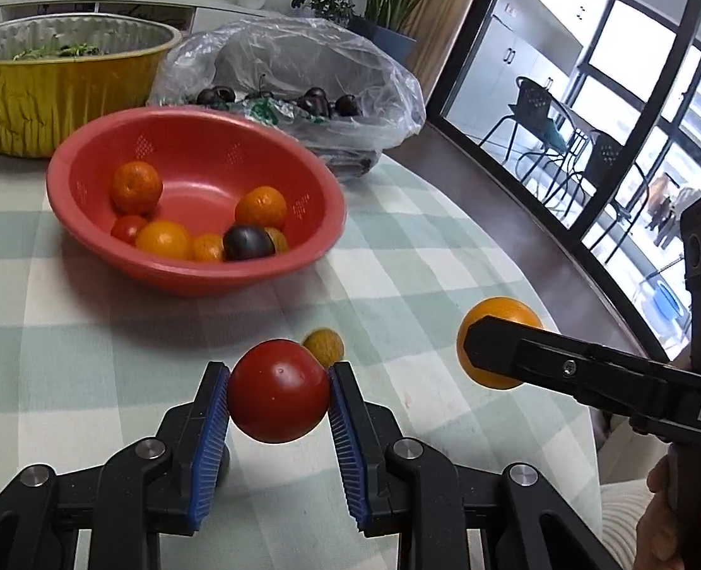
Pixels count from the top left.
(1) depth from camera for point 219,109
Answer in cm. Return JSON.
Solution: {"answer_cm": 32}
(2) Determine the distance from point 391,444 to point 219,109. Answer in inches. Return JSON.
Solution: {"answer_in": 13}
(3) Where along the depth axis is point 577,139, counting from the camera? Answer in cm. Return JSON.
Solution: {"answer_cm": 243}
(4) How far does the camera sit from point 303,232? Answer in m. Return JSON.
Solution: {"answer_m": 0.27}
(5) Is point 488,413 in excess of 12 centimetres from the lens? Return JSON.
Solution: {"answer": true}
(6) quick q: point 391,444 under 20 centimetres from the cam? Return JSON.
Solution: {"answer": true}
